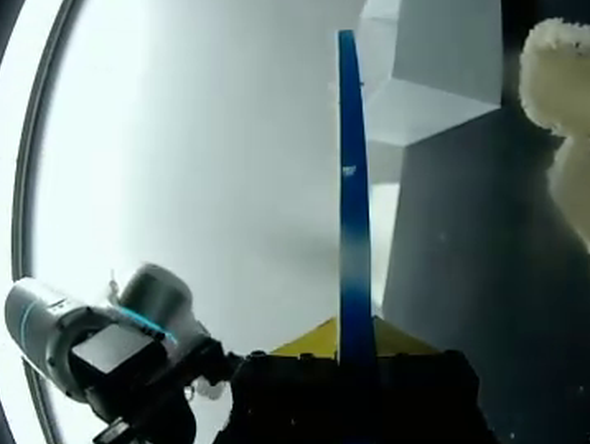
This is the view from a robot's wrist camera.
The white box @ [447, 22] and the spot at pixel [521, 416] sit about 43.7cm from each other.
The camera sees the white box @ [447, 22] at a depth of 33.4cm.
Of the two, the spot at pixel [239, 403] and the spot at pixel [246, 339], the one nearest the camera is the spot at pixel [239, 403].
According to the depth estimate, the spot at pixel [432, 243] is 51.2cm from the camera.
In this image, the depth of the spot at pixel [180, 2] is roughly 153.9cm.
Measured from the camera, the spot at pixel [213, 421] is 165.1cm away.
